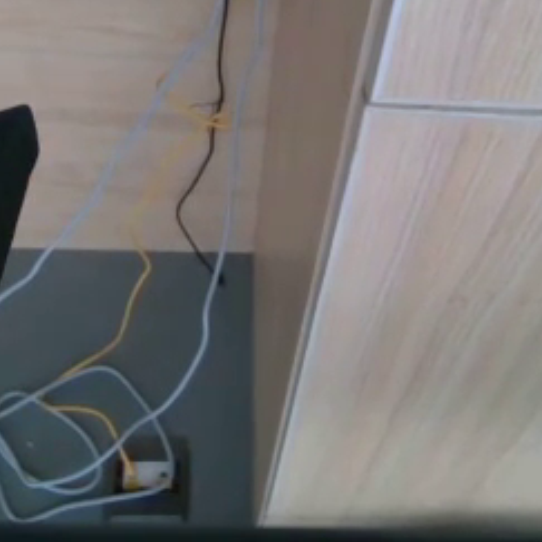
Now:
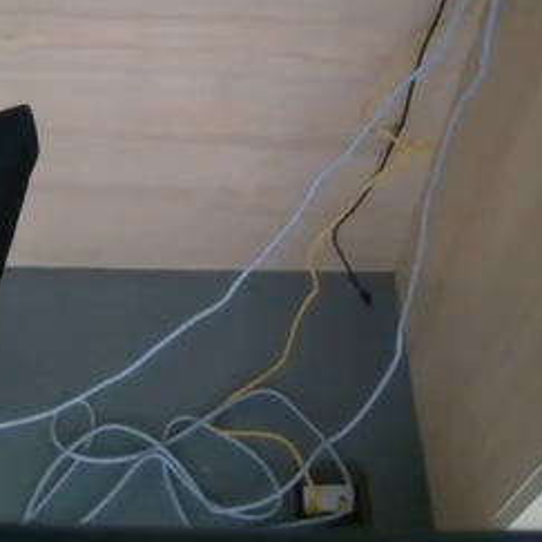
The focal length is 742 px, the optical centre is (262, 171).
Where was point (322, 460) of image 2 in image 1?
[144, 436]
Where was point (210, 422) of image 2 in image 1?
[41, 398]
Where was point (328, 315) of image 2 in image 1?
[178, 295]
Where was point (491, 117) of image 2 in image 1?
[273, 90]
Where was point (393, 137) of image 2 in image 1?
[208, 113]
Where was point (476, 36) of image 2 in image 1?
[267, 10]
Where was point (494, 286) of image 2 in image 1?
[271, 260]
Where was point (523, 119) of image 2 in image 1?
[280, 89]
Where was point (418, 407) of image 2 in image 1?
[254, 387]
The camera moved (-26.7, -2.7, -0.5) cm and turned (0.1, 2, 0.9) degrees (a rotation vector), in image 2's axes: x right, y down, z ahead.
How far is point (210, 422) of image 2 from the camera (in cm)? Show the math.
In image 1: (41, 398)
Lens distortion: small
Without the rotation = (41, 398) rotated by (-0.1, -2, -0.9) degrees = (16, 406)
Parallax in x = 16 - 210 = -194 px
Pixels from centre = 16 - 262 = -246 px
Depth = (focal length * move right - pixels from centre * move ahead) / parallax = (742 * (-26.7) - (-246) * (-0.5)) / (-194) = (-19811.4 - 123) / (-194) = -19934.4 / (-194) = 102.8 cm
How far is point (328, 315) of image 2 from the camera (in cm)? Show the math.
In image 1: (178, 295)
Lens distortion: small
Without the rotation = (178, 295) rotated by (-0.1, -2, -0.9) degrees = (154, 298)
Parallax in x = 154 - 328 = -174 px
Pixels from centre = 154 - 262 = -108 px
Depth = (focal length * move right - pixels from centre * move ahead) / parallax = (742 * (-26.7) - (-108) * (-0.5)) / (-174) = (-19811.4 - 54) / (-174) = -19865.4 / (-174) = 114.2 cm
